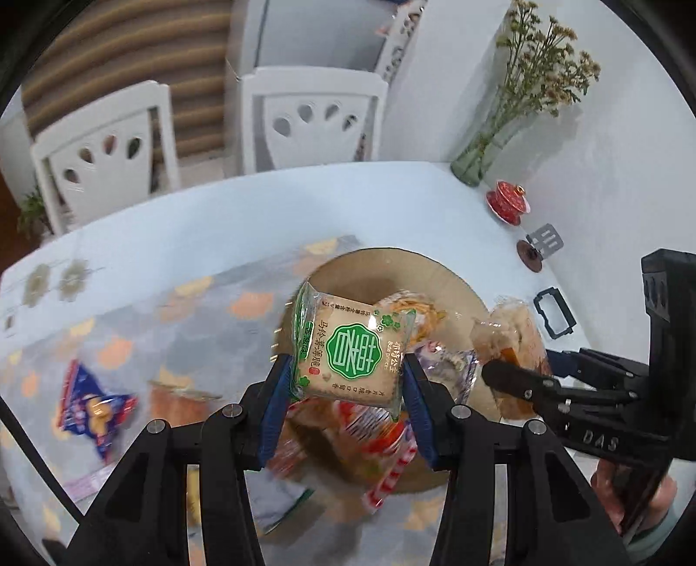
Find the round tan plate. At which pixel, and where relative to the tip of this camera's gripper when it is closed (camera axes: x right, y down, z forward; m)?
[383,270], offset (0.046, -0.059, 0.190)

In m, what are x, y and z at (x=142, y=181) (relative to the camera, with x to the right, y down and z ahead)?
(-0.443, -0.238, 0.422)

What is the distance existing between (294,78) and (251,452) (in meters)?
0.59

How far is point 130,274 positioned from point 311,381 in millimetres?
342

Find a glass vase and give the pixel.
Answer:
[478, 161]

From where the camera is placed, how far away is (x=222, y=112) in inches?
44.08

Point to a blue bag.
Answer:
(93, 405)

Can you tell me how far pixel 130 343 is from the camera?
0.24 m

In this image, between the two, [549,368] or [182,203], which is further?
[182,203]

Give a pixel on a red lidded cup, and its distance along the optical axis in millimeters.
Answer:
(506,204), 523 millimeters

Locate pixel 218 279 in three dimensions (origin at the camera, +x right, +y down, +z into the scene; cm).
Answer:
(-16.4, -1.4, 31.8)

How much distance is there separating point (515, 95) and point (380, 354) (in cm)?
64.8

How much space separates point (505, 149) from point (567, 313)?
46.0 centimetres

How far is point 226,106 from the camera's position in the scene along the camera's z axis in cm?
98.4

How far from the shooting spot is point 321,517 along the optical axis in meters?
0.21

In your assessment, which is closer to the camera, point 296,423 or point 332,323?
point 332,323

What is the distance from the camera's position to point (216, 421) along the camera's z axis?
0.07 m

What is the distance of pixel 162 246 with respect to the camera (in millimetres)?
320

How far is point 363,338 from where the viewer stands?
0.12 meters

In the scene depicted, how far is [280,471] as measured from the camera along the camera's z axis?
20.0 centimetres

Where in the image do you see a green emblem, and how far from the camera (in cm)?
[352,348], 11.6 cm

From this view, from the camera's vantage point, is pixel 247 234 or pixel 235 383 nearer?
pixel 235 383
